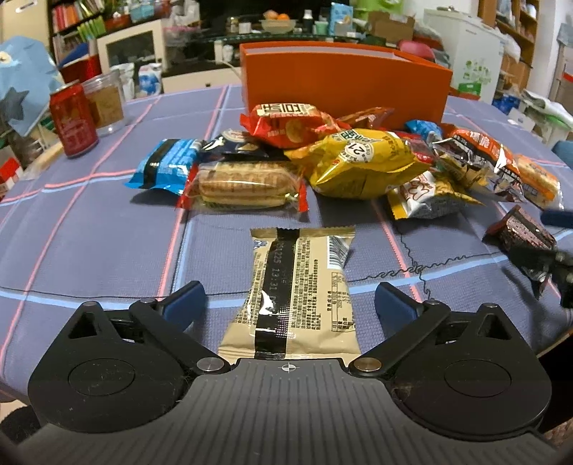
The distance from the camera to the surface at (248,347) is 11.3 cm.
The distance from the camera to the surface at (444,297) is 15.1 cm.
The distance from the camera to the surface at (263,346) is 11.3 cm.
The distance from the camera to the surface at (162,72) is 131.9 cm.
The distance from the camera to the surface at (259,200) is 20.2 cm.
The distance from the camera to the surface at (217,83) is 137.8 cm.
